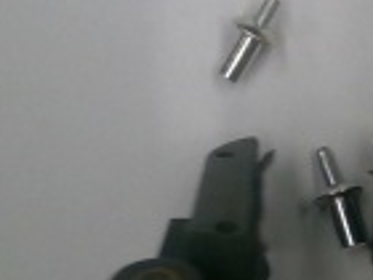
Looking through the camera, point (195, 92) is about 11.2 cm away.
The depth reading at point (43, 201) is 11.8 cm.
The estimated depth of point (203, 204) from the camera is 7.7 cm.
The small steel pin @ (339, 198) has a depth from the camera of 10.5 cm.
